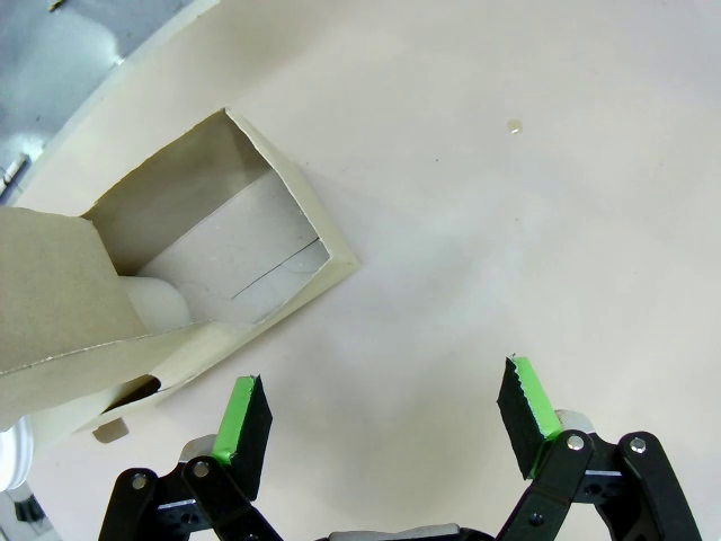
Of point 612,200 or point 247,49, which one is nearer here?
point 612,200

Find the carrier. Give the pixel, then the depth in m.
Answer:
(215,241), 0.251 m

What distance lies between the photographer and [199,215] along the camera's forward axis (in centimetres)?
24.6

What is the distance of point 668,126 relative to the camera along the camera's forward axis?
0.214 metres

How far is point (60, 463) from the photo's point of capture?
0.865ft

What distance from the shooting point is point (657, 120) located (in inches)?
8.49

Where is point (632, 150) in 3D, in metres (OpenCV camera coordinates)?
(0.179, -0.083, 0.218)

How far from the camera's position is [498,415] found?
22.2 cm

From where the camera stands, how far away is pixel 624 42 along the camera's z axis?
22.1cm

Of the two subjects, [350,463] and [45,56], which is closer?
[350,463]

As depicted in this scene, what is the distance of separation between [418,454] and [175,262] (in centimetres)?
19.8

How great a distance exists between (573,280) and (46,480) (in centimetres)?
46.3

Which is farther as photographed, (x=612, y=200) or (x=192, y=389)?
(x=192, y=389)

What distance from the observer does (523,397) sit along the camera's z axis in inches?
4.24

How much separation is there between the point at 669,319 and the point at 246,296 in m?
0.273

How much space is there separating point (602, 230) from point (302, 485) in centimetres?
24.5

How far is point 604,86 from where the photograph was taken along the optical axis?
22.2cm

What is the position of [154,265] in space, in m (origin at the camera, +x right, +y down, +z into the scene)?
(-0.140, -0.008, 0.256)
